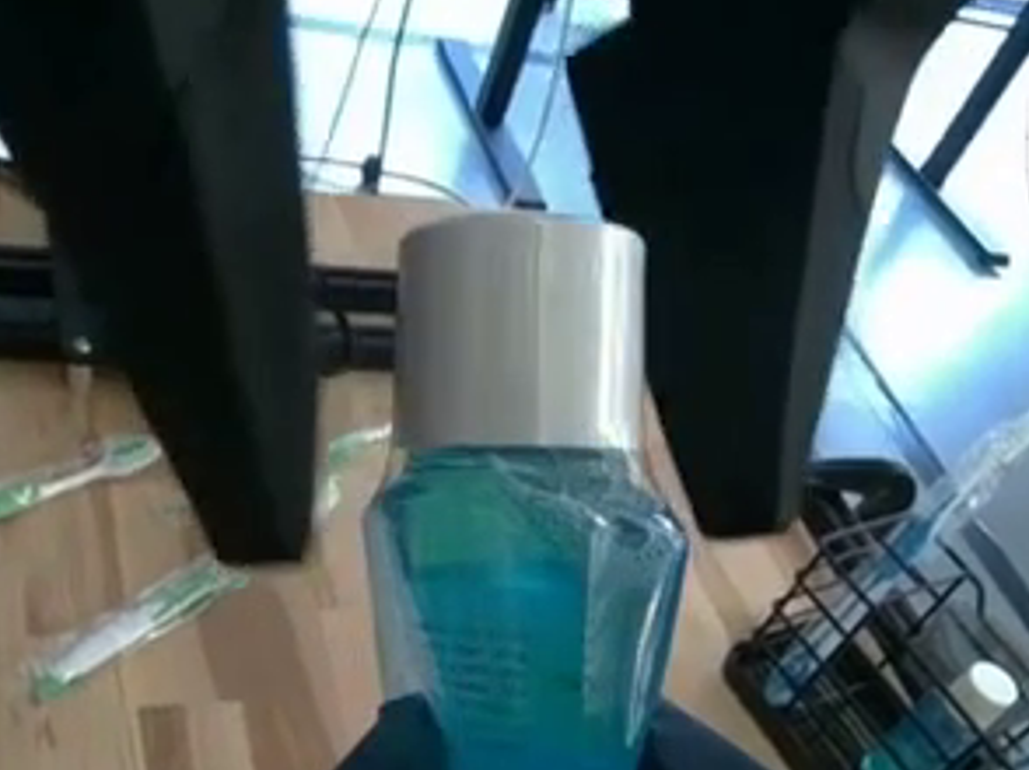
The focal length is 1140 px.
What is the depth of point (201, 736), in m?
0.486
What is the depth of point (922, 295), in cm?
287.5
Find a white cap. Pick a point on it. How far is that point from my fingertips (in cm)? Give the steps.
Where the fingertips would meet: at (544, 739), depth ≈ 10.9 cm
White cap: at (516, 316), depth ≈ 9.6 cm
Forward = object depth − fingertip depth = 9.6 − 10.9 = -1.3 cm
Right of the fingertips ≈ -0.4 cm
Down from the fingertips ≈ -3.8 cm
Total distance = √(forward² + right² + down²) = √((-1.3)² + (-0.4)² + (-3.8)²) = 4.0 cm
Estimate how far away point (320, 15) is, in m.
2.948
